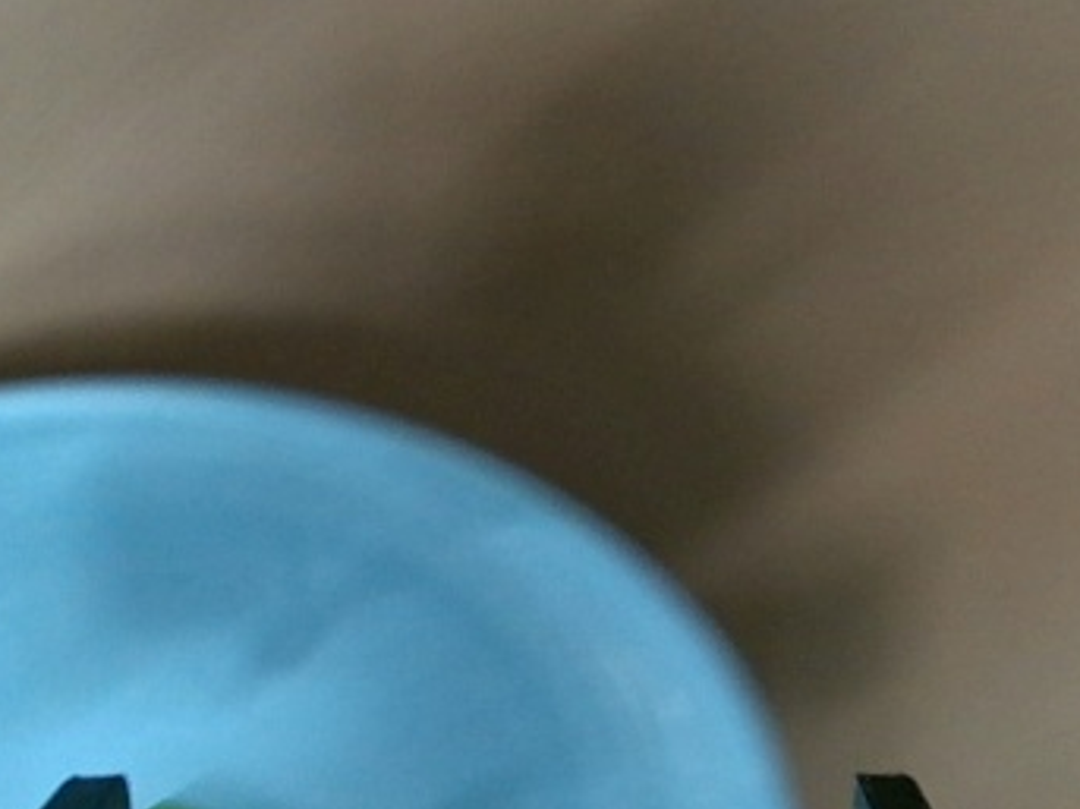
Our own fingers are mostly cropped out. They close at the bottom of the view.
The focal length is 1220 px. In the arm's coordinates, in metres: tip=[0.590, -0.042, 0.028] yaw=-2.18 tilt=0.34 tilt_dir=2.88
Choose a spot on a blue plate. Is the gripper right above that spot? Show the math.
Blue plate: pixel (596, 643)
Going straight down, the gripper lands at: (485, 676)
Gap right in the picture ≈ 0.017 m
Gap up in the picture ≈ 0.007 m
Picture right, in the arm's axes = (cos(yaw), sin(yaw)) = (cos(-2.18), sin(-2.18)) = (-0.572, -0.820)
Picture up, in the arm's axes = (-sin(yaw), cos(yaw)) = (0.820, -0.572)
Move = gap right × picture right + gap up × picture up = 0.017 × (-0.572, -0.820) + 0.007 × (0.820, -0.572) = (-0.004, -0.018) m
New position = tip + move = (0.590, -0.042) + (-0.004, -0.018) = (0.586, -0.060) m
Distance to move = √((-0.004)² + (-0.018)²) = 0.018 m
Lined up (within 0.02 m)? 0.018 < 0.02, so yes
